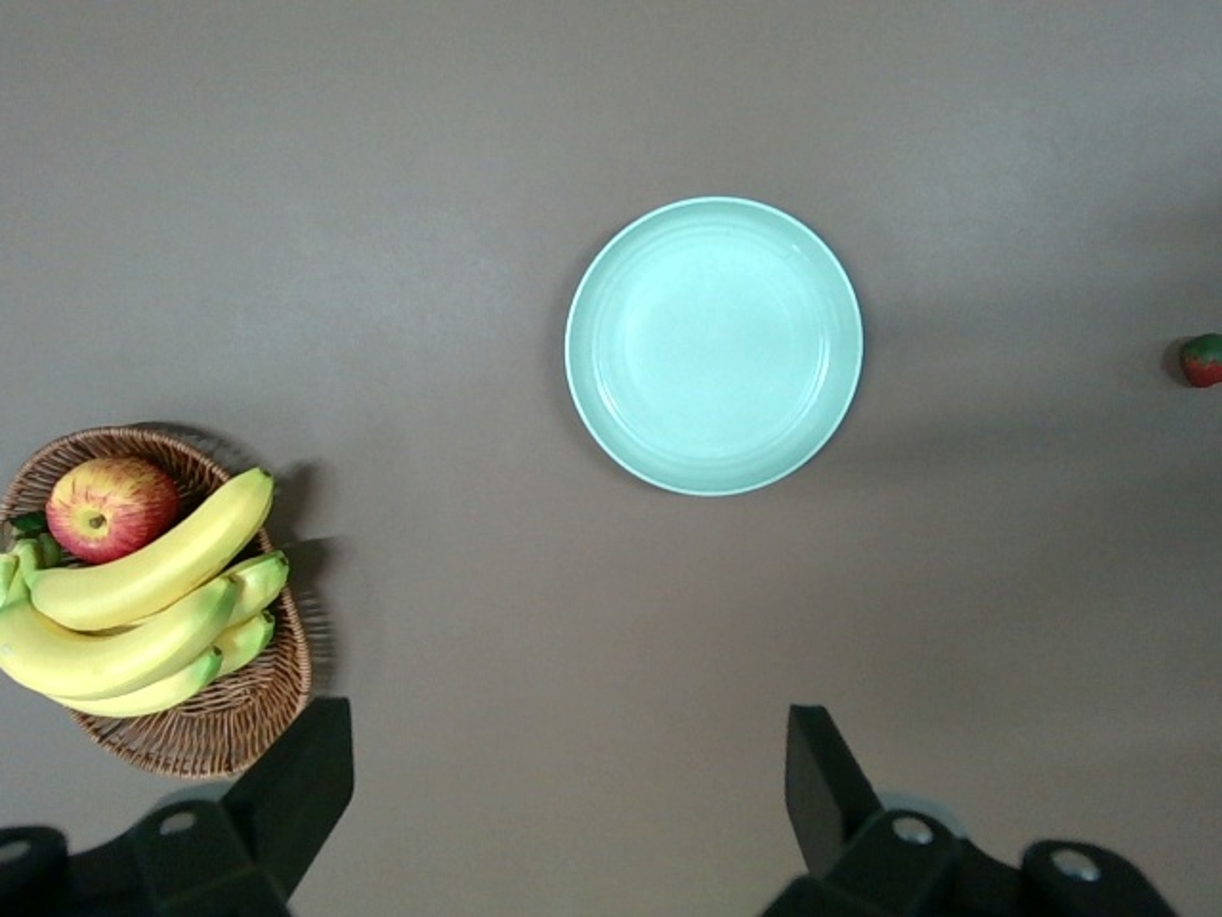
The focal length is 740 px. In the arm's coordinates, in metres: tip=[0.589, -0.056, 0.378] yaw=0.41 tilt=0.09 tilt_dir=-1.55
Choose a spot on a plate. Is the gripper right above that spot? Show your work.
Plate: at (715, 344)
Spot straight below the gripper: (619, 468)
Error right in the image ≈ 0.067 m
Error up in the image ≈ 0.083 m
Image right, in the arm's axes = (cos(yaw), sin(yaw)) = (cos(0.41), sin(0.41)) = (0.917, 0.399)
Image up, in the arm's axes = (-sin(yaw), cos(yaw)) = (-0.399, 0.917)
Move = error right × image right + error up × image up = 0.067 × (0.917, 0.399) + 0.083 × (-0.399, 0.917) = (0.028, 0.103) m
New position = tip + move = (0.589, -0.056) + (0.028, 0.103) = (0.617, 0.047) m
Length of the move = √(0.028² + 0.103²) = 0.107 m
Lined up (within 0.02 m)? 0.107 ≥ 0.02, so no
